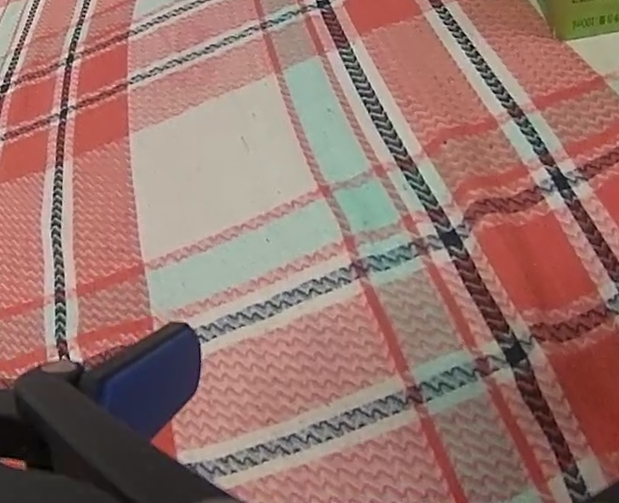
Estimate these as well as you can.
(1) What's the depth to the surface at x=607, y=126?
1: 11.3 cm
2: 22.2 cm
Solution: 2
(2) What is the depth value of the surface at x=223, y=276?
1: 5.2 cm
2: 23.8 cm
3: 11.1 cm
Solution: 2
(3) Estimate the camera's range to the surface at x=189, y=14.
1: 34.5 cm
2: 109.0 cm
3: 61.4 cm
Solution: 1
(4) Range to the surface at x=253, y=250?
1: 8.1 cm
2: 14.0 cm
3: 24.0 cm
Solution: 3
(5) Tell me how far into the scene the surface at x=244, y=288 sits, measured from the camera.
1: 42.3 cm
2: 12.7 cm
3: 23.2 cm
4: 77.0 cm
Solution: 3
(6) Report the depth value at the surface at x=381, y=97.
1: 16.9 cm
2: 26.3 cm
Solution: 2
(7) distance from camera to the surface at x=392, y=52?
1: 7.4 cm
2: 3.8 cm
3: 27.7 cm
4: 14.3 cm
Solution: 3
